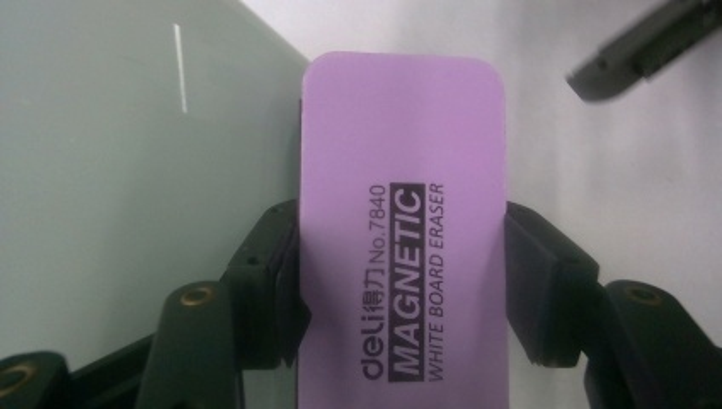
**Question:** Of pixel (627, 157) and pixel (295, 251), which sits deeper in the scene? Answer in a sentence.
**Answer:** From the camera's viewpoint, the farther of pixel (627, 157) and pixel (295, 251) is pixel (627, 157).

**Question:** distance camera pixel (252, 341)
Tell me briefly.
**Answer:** By my estimate, pixel (252, 341) is 6.7 centimeters from the camera.

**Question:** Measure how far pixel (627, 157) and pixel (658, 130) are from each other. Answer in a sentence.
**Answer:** In the real scene, pixel (627, 157) and pixel (658, 130) are separated by 2.0 centimeters, point to point.

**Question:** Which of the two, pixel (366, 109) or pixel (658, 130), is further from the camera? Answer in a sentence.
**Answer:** Given pixel (366, 109) and pixel (658, 130), the farther one from the lens is pixel (658, 130).

